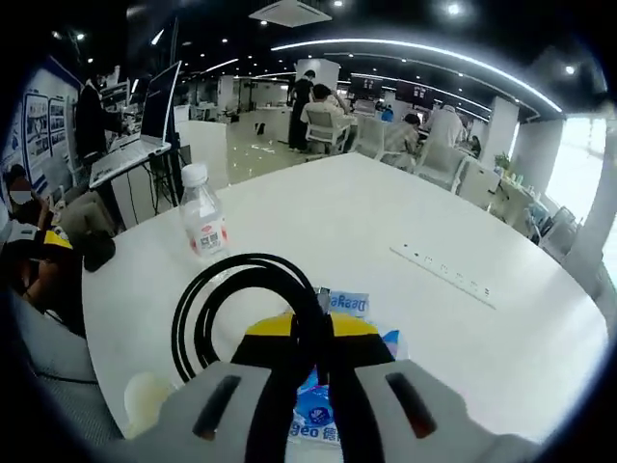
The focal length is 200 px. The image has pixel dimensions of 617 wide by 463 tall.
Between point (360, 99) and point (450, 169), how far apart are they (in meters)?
2.20

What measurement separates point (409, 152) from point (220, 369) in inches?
97.97

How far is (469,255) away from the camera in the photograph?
402 mm

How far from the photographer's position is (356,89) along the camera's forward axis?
2.94 metres

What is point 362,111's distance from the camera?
3.01m

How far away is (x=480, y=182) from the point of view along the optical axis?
2037mm

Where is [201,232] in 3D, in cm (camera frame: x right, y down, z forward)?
(-13.7, 0.6, 22.7)

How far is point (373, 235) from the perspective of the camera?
42.9 centimetres

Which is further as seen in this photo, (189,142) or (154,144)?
(189,142)

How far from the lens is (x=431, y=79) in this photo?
3157 millimetres

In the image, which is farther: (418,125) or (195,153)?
(418,125)

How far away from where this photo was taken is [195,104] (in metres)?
3.94

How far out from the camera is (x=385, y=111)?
2.73 m

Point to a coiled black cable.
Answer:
[242, 299]

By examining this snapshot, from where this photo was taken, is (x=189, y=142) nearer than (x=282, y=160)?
Yes

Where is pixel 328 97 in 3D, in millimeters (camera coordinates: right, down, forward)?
(219, -1755, 2348)

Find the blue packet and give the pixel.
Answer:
[323,411]

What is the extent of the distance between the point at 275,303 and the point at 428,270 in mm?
297

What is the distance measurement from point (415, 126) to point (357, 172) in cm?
207.0
